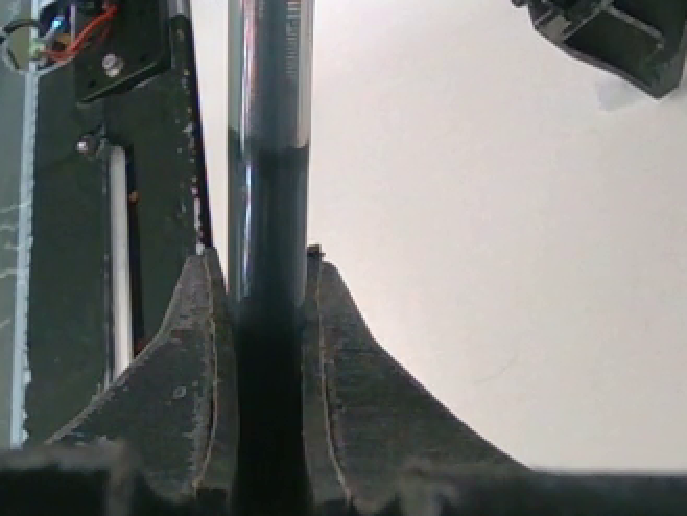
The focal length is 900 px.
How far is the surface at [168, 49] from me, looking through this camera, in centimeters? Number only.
55.1
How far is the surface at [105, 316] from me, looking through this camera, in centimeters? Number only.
48.7
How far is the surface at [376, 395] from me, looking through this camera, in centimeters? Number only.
9.3
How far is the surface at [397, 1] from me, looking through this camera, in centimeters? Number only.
48.9
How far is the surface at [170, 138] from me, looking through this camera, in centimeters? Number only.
52.4
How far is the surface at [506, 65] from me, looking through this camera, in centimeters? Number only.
44.1
